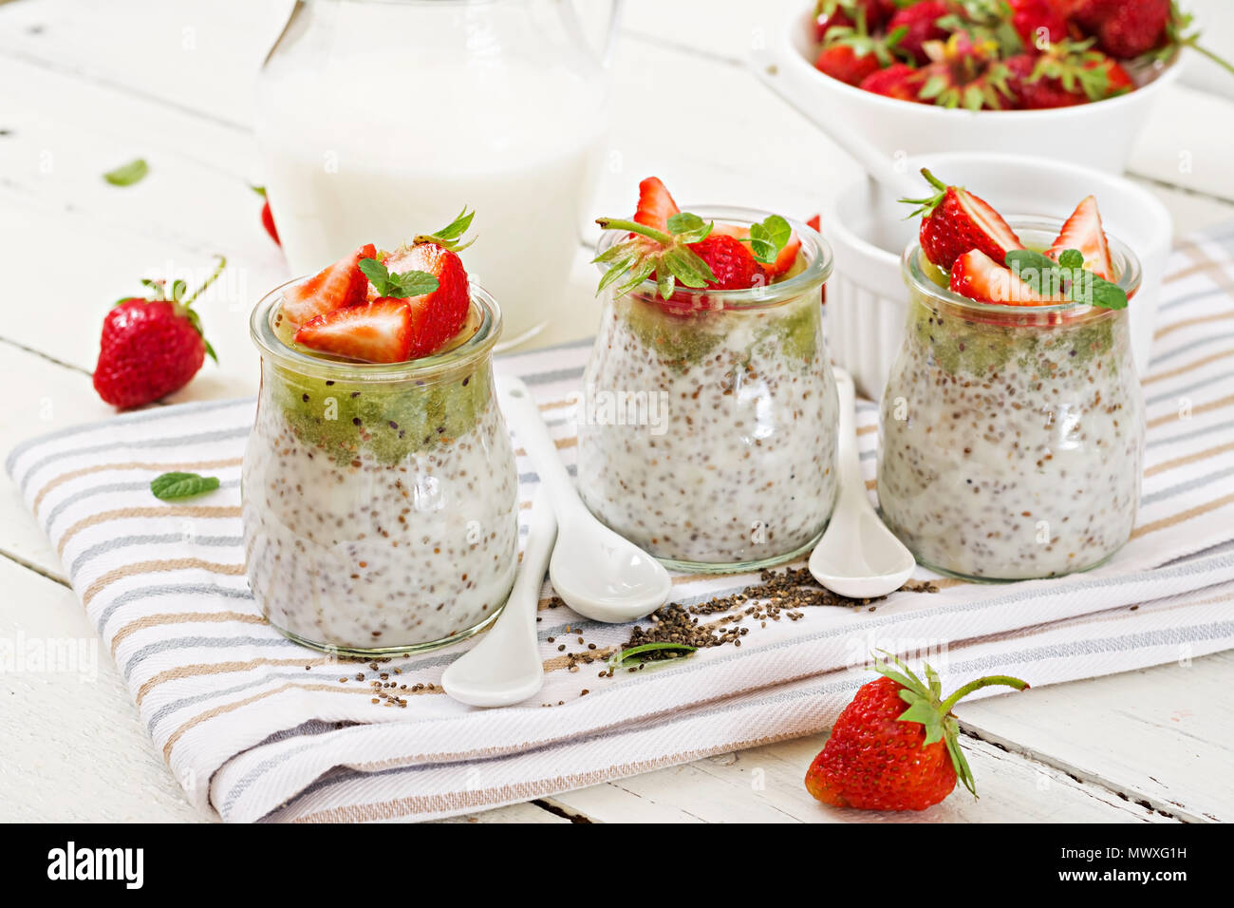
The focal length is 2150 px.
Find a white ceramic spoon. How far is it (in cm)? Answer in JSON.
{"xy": [579, 535], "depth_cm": 57.0}
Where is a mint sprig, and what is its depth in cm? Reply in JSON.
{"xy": [1065, 278], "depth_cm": 53.4}
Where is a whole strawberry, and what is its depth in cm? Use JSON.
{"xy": [895, 743], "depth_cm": 48.2}
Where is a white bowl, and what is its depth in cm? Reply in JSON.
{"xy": [961, 127], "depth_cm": 69.8}
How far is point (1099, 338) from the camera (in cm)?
54.2
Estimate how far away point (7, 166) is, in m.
0.82
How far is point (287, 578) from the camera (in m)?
0.53
